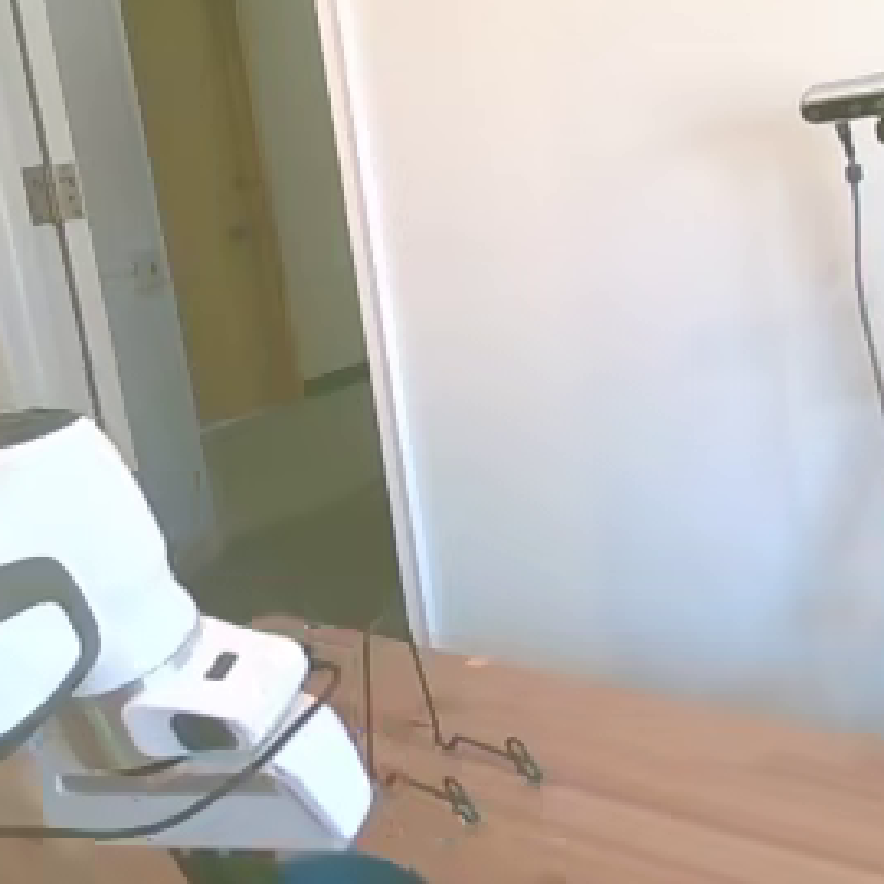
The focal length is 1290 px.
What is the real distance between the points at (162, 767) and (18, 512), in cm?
16.2
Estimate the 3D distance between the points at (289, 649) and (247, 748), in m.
0.056
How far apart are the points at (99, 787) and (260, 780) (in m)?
0.105
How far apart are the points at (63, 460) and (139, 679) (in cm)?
11.4
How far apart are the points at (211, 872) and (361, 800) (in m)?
0.115
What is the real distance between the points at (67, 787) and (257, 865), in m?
0.112
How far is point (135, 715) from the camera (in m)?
0.619
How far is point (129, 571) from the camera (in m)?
0.607
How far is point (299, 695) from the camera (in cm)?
65.2
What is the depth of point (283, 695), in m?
0.630
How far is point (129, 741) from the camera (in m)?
0.628
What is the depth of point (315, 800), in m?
0.634
